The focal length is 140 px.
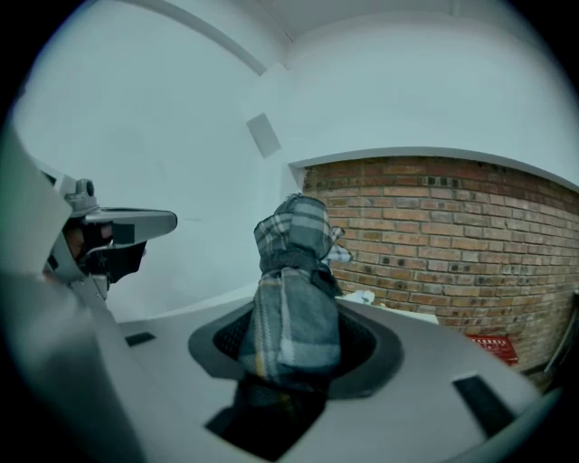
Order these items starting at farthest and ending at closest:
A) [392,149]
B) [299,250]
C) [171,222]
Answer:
[392,149] → [171,222] → [299,250]

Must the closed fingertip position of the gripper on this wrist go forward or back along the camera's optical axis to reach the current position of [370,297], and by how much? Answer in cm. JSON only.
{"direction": "forward", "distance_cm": 27.7}

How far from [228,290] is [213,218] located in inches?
14.88

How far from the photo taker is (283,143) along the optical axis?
70.9 cm

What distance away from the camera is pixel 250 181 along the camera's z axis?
2.400 feet

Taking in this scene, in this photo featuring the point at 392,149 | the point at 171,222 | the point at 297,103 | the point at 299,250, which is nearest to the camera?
the point at 299,250

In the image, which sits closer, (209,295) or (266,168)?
(209,295)

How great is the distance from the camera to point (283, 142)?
0.708 meters

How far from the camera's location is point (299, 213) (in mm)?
109

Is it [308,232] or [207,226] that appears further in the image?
[207,226]

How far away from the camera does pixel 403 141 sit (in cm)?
43.6

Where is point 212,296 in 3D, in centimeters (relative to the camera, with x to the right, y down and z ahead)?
(-39.5, 31.4, 56.1)

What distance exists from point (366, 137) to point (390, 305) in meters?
0.856

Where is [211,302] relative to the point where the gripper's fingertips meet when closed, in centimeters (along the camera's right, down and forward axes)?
(-30.8, 21.8, 32.9)

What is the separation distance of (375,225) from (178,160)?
0.950 meters

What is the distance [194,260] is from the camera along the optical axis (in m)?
0.501

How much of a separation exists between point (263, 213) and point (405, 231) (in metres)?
0.770

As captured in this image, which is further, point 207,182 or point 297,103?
point 297,103

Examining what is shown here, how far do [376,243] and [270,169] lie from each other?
2.358 feet

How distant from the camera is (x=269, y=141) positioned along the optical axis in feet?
2.284

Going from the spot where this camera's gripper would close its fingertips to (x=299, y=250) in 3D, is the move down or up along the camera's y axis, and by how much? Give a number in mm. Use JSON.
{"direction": "up", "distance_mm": 39}

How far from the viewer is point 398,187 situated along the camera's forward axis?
58.4 cm

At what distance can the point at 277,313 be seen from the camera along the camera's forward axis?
73 mm

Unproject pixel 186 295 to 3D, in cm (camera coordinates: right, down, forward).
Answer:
(-45.8, 27.4, 46.1)

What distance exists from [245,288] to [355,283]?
0.580m

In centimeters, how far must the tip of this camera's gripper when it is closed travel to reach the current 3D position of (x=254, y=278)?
76.7

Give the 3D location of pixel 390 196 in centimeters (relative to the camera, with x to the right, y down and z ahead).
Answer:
(49.1, -17.5, 60.9)
